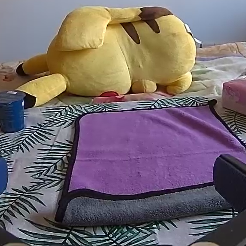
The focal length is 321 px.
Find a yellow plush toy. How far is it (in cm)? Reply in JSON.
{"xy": [123, 56], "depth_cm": 80.0}
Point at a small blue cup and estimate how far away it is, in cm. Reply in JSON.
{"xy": [8, 111], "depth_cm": 57.8}
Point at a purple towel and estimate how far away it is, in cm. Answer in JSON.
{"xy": [152, 151], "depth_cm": 50.6}
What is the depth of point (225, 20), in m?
1.834
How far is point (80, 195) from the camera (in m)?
0.367
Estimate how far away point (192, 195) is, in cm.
38.5
